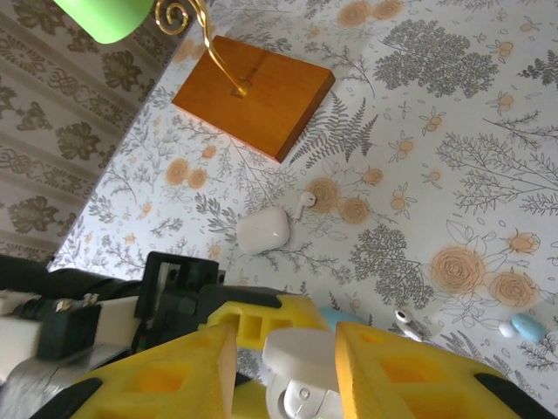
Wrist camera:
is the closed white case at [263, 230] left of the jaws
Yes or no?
yes

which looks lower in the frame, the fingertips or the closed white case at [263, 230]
In the frame, the fingertips appear lower than the closed white case at [263, 230].

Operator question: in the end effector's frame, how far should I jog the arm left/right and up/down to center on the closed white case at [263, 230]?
It's 18 millimeters left and 101 millimeters down.

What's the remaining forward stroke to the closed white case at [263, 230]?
247 millimeters along the approach axis.

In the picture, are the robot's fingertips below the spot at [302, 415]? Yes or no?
No.

